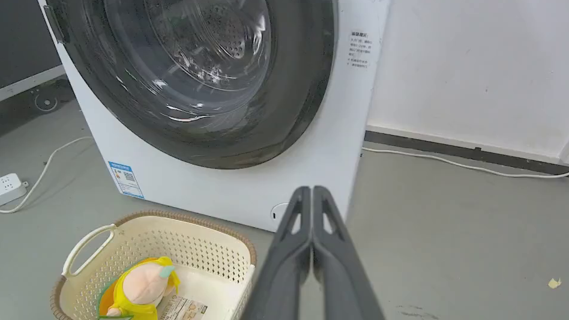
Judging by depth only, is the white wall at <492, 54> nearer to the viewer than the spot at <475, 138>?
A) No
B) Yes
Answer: B) Yes
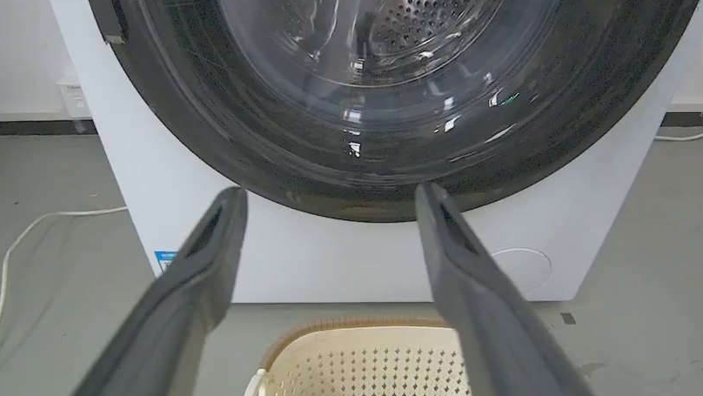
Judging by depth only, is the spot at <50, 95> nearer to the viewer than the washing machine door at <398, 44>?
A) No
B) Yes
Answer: A) No
